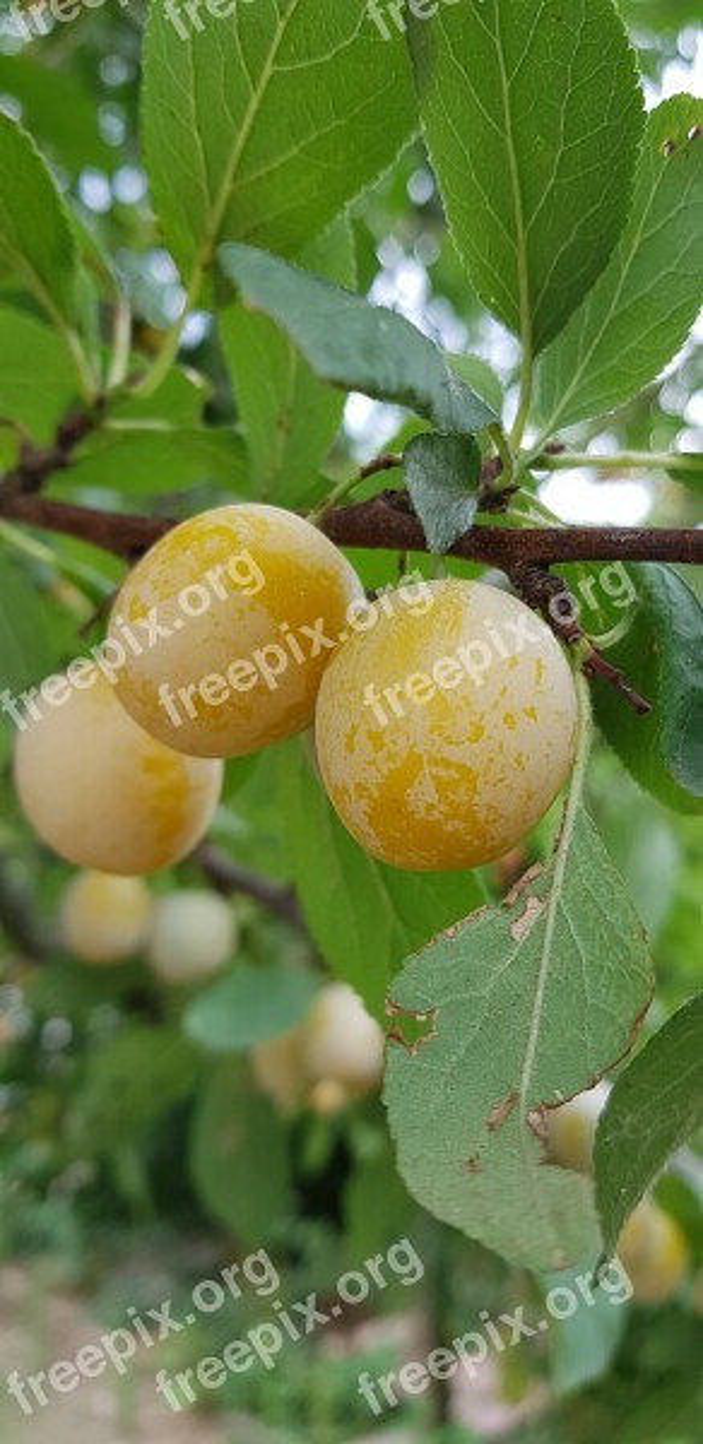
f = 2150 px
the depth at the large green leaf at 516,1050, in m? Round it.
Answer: Maybe 0.23 metres.
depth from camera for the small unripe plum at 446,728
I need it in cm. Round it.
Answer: The depth is 21 centimetres.
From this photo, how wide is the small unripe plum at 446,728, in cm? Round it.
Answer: Just about 3 centimetres.
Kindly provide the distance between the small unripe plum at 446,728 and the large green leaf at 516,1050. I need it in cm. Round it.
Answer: 4 centimetres
